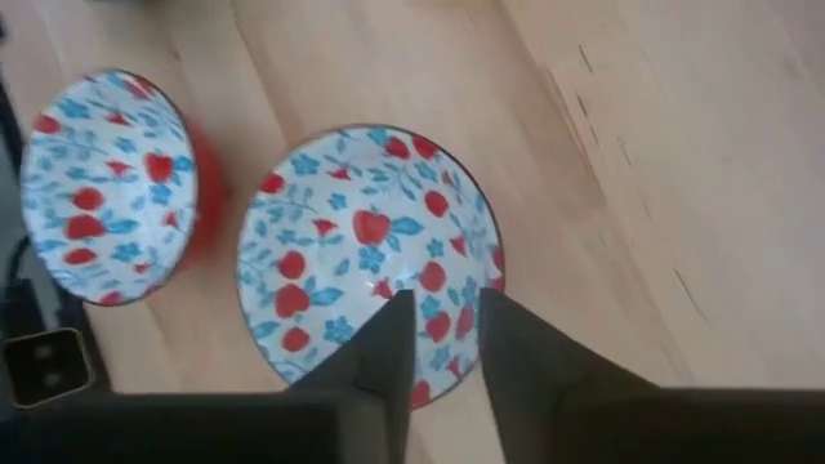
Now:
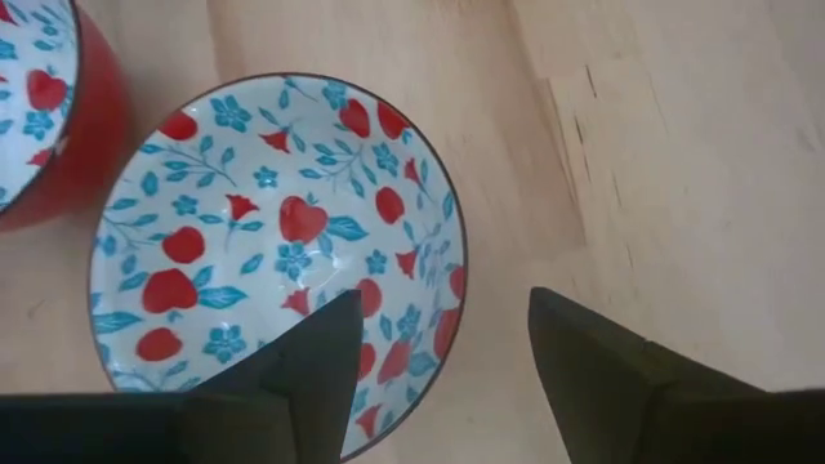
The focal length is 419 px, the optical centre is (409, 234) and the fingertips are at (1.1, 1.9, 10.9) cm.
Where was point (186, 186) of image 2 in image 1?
[283, 222]
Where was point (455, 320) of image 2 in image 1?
[501, 286]
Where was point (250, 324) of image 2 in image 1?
[352, 312]
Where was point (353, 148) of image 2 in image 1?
[399, 167]
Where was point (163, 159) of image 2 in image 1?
[265, 208]
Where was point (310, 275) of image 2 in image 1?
[386, 267]
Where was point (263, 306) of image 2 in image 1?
[357, 297]
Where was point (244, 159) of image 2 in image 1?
[319, 192]
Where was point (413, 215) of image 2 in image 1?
[456, 209]
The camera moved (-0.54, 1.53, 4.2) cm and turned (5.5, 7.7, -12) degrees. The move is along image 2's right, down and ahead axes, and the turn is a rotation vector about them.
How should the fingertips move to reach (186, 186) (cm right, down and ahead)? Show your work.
Same point in image 1: (283, 222)
Lens distortion: small
Without the rotation = (283, 222) rotated by (-5.5, -7.7, 12) degrees = (221, 229)
Parallax in y = 229 - 186 = 43 px
Pixels from centre = 229 - 234 = -5 px
Depth = (focal length · move down - pixels from centre · move ahead) / parallax = (419 · 1.53 - (-5) · 4.2) / 43 = (641.07 - (-21)) / 43 = 662.07 / 43 = 15.4 cm
Right of the camera = (x - centre x) · depth / focal length = (186 - 409) · 15.4 / 419 = -8.2 cm
Down from the camera = (y - centre y) · depth / focal length = (186 - 234) · 15.4 / 419 = -1.8 cm
From the fingertips = (right, down, depth) - fingertips = (-8.2, -1.8, 15.4) - (1.1, 1.9, 10.9) = (-9.3, -3.7, 4.5) cm
If I closed now, would that point be between the fingertips? no
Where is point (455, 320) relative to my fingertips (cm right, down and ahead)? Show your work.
Same point in image 1: (501, 286)
Lens distortion: small
Without the rotation = (501, 286) rotated by (-5.5, -7.7, 12) degrees = (428, 338)
Parallax in x = 428 - 455 = -27 px
Pixels from centre = 428 - 409 = 19 px
Depth = (focal length · move right - pixels from centre · move ahead) / parallax = (419 · (-0.54) - 19 · 4.2) / (-27) = (-226.26 - 79.8) / (-27) = -306.06 / (-27) = 11.3 cm
Right of the camera = (x - centre x) · depth / focal length = (455 - 409) · 11.3 / 419 = 1.2 cm
Down from the camera = (y - centre y) · depth / focal length = (320 - 234) · 11.3 / 419 = 2.3 cm
From the fingertips = (right, down, depth) - fingertips = (1.2, 2.3, 11.3) - (1.1, 1.9, 10.9) = (0.1, 0.4, 0.4) cm
If I closed now, would that point be between the fingertips? yes
